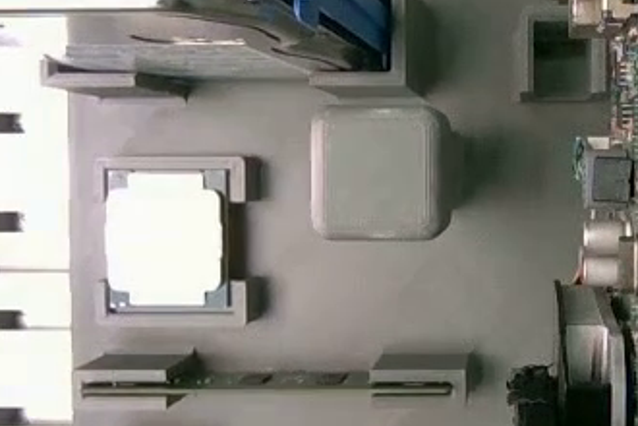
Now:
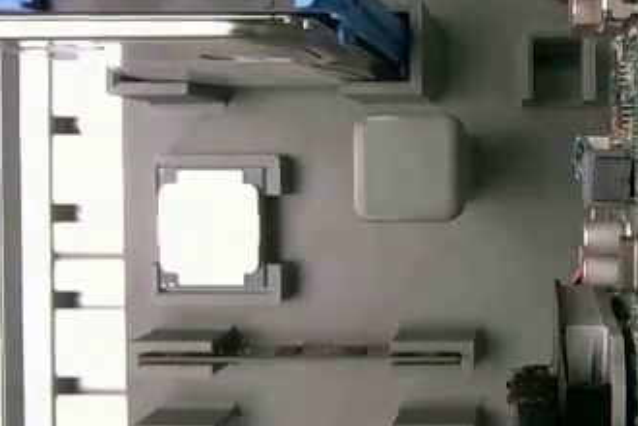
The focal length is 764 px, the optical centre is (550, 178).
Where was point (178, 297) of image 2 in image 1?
[130, 318]
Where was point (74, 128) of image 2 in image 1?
[15, 126]
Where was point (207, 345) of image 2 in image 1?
[161, 374]
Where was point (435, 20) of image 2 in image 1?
[423, 3]
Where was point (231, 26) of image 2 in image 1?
out of view
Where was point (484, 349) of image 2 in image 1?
[477, 378]
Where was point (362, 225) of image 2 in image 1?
[340, 236]
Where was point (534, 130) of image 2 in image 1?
[533, 128]
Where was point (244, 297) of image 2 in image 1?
[205, 318]
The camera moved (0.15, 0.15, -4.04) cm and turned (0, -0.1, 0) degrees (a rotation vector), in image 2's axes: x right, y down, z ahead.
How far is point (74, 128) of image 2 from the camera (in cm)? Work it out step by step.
In image 1: (15, 126)
Lens distortion: too large to triangulate
Depth ~ 34.9 cm
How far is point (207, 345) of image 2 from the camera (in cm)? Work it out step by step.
In image 1: (161, 374)
Lens distortion: small
With the camera's turn undone = (161, 374) rotated by (0, 0.1, 0) degrees = (163, 374)
Parallax in x = 163 - 207 = -44 px
Pixels from centre = 163 - 550 = -387 px
Depth = (focal length * move right - pixels from centre * move ahead) / parallax = (764 * 0.15 - (-387) * (-4.04)) / (-44) = (114.6 - 1563.48) / (-44) = -1448.88 / (-44) = 32.9 cm
